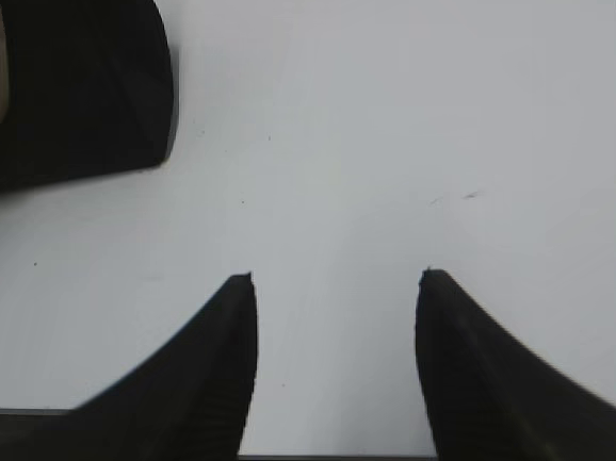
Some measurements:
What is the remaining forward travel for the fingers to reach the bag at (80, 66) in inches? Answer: 11
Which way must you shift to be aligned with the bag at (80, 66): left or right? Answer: left
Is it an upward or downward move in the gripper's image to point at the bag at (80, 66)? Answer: up
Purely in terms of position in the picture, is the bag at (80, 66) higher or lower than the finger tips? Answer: higher
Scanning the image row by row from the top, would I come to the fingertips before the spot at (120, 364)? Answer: yes
